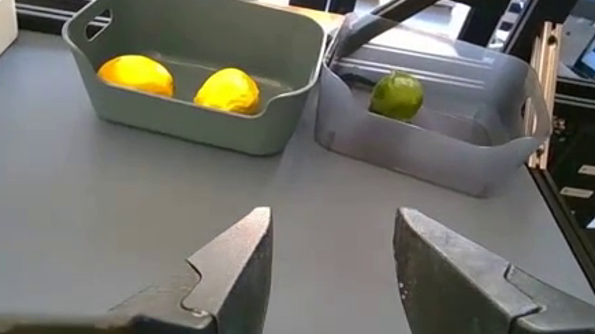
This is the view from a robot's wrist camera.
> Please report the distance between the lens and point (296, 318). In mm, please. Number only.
284
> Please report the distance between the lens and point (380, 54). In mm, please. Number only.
479
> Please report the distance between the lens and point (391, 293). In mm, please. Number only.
310
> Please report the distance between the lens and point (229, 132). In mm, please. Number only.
358
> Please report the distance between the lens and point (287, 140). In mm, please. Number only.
383
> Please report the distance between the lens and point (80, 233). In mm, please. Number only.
299
